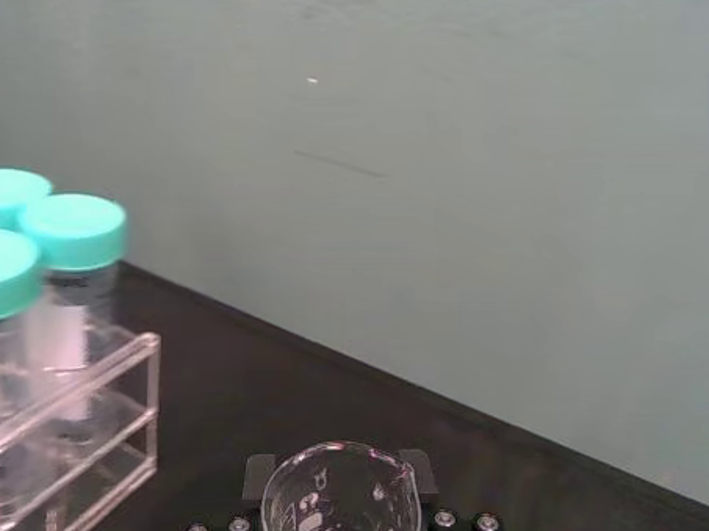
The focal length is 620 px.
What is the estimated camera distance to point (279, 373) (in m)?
0.342

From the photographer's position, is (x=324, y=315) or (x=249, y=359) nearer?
(x=249, y=359)

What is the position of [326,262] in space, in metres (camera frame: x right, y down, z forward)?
(-0.037, -0.004, 0.790)

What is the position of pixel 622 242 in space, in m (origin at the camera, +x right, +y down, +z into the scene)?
(0.268, -0.024, 0.636)

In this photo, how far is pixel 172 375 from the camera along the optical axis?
1.067 ft

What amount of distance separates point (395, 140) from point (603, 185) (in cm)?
21.8

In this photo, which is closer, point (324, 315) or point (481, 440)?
point (481, 440)

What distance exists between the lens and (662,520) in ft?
0.997

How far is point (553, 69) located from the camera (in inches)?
23.32

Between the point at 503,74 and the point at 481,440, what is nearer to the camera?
the point at 481,440

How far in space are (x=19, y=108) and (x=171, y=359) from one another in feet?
2.419

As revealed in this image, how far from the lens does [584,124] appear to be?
60.2 cm

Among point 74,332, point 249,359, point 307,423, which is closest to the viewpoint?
point 74,332

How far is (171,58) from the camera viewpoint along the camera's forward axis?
749mm

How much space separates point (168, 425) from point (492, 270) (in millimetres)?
485

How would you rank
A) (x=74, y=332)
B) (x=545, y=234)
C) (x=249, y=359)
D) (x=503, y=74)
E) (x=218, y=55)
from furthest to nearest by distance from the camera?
(x=218, y=55)
(x=545, y=234)
(x=503, y=74)
(x=249, y=359)
(x=74, y=332)

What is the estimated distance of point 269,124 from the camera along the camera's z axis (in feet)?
2.415

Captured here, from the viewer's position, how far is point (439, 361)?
31.17 inches

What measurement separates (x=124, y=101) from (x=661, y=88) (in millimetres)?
630

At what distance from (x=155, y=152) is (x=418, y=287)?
39.6 centimetres

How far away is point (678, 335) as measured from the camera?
65.6 cm

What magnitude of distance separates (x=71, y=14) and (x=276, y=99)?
1.032ft

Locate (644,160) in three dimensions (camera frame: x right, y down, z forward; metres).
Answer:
(0.271, -0.099, 0.595)
